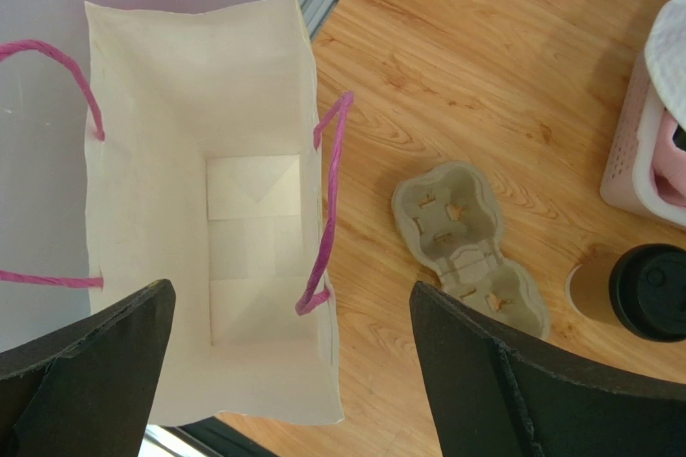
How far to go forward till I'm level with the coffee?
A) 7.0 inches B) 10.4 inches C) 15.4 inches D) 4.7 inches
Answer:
D) 4.7 inches
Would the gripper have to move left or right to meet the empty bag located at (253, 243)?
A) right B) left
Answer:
B) left
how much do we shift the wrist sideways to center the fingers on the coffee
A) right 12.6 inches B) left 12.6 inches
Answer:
A) right 12.6 inches
